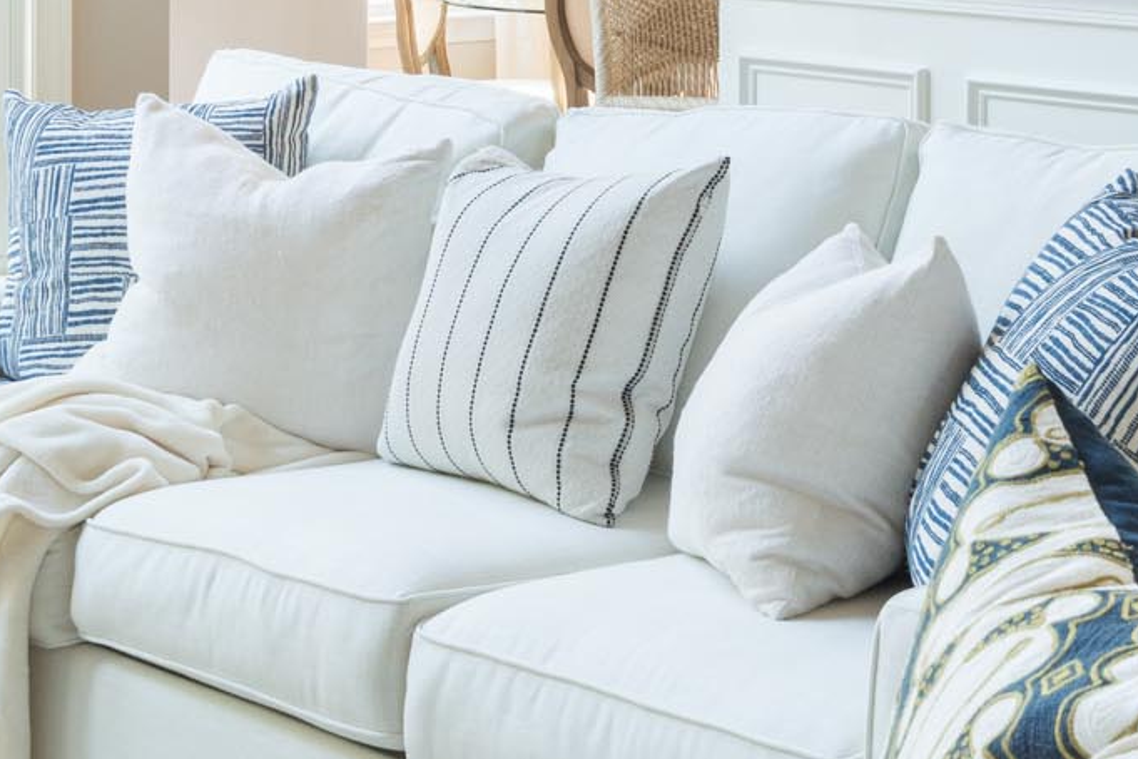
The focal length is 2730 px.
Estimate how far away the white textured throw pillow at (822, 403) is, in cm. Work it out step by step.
Opposite edges: (934, 240), (792, 617)
Real size ≈ 36.9 cm
Size in the image = √((934 − 792)² + (617 − 240)²) = 403 px
Depth = focal length × real size / size in the image = 2730 × 36.9 / 403 = 250.0 cm
